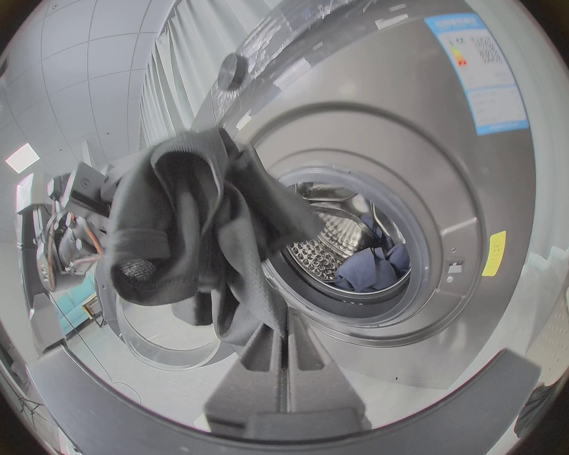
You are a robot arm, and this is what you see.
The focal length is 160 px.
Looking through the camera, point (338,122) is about 0.147 m away.
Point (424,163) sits 0.115 m from the camera.
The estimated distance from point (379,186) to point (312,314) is 0.328 m.
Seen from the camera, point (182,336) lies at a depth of 0.336 m.
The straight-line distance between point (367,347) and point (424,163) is 0.373 m.
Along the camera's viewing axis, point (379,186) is 0.154 m out.
